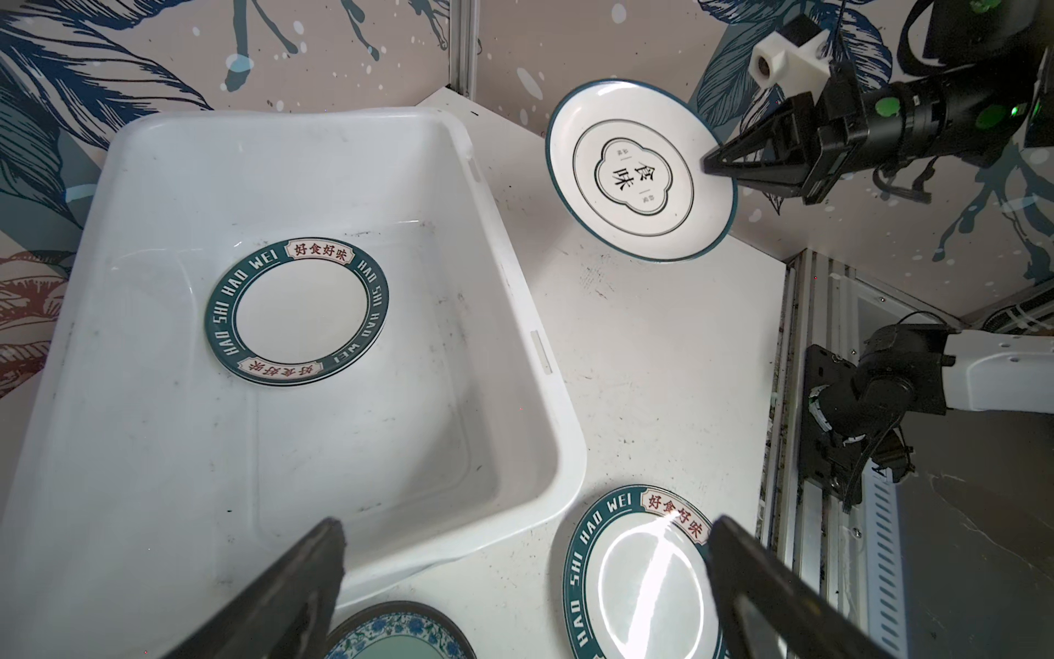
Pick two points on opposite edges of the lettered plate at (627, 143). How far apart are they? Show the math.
Physical span ~ 18.1 cm
Edge pixels: (566, 97), (715, 245)
Span in the image = sqrt((715 - 566)**2 + (245 - 97)**2) = 210 px
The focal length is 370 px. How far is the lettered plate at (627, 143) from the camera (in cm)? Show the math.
Distance from the camera = focal length * physical span / span in the image = 370 * 18.1 / 210 = 31.9 cm
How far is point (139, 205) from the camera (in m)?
0.32
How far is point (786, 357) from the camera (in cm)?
53.6
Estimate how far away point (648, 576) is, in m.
0.36
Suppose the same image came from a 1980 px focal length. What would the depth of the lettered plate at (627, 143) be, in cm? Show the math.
Distance from the camera = focal length * physical span / span in the image = 1980 * 18.1 / 210 = 170.7 cm
